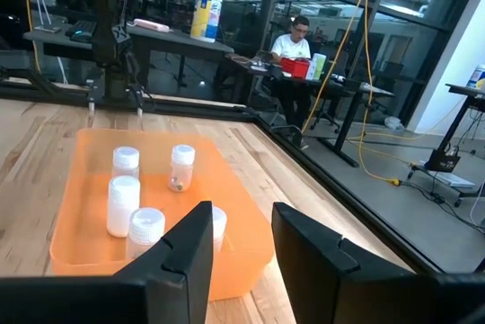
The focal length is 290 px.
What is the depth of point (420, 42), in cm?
368.3
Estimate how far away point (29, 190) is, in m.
0.36
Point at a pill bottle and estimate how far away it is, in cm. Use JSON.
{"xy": [182, 151], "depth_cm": 40.5}
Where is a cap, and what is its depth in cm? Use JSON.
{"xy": [148, 220], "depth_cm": 25.7}
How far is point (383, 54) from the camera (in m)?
3.69
